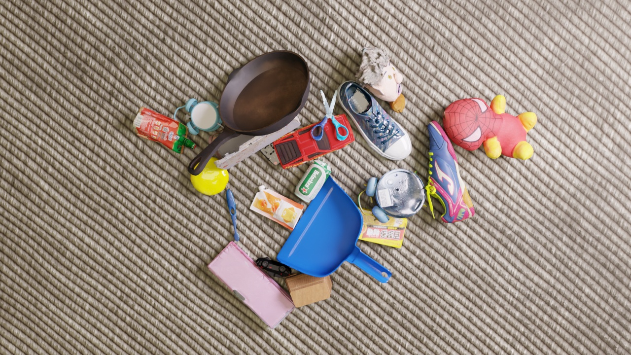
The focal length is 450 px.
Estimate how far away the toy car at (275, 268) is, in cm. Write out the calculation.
Opposite edges: (256, 259), (290, 275)
Actual size across the line of sight ≈ 9.3 cm
Size in pixels = √((290 − 256)² + (275 − 259)²) = 38 px
Depth = focal length × actual size ÷ size in pixels = 450 × 9.3 ÷ 38 = 110.1 cm
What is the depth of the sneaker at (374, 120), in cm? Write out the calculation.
Opposite edges: (339, 86), (406, 157)
Actual size across the line of sight ≈ 22.8 cm
Size in pixels = √((406 − 339)² + (157 − 86)²) = 98 px
Depth = focal length × actual size ÷ size in pixels = 450 × 22.8 ÷ 98 = 104.7 cm
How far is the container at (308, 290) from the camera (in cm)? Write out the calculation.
Opposite edges: (285, 284), (332, 284)
Actual size across the line of sight ≈ 11.4 cm
Size in pixels = 332 − 285 = 47 px
Depth = focal length × actual size ÷ size in pixels = 450 × 11.4 ÷ 47 = 109.1 cm
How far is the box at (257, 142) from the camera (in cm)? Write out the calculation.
Opposite edges: (217, 167), (299, 117)
Actual size across the line of sight ≈ 22.6 cm
Size in pixels = √((299 − 217)² + (167 − 117)²) = 96 px
Depth = focal length × actual size ÷ size in pixels = 450 × 22.6 ÷ 96 = 105.9 cm
